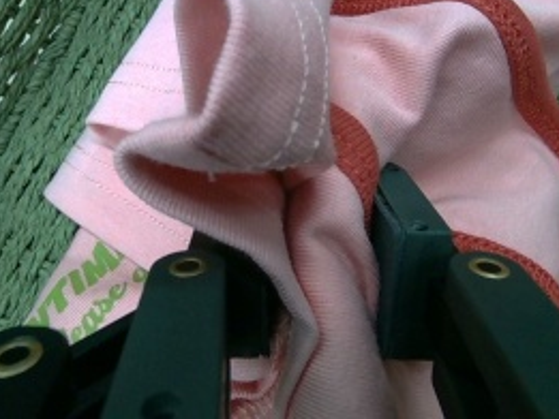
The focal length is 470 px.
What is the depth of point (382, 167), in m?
0.093
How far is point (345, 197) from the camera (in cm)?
8.0
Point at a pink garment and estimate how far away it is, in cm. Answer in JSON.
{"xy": [288, 140], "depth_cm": 7.2}
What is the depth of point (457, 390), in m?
0.067
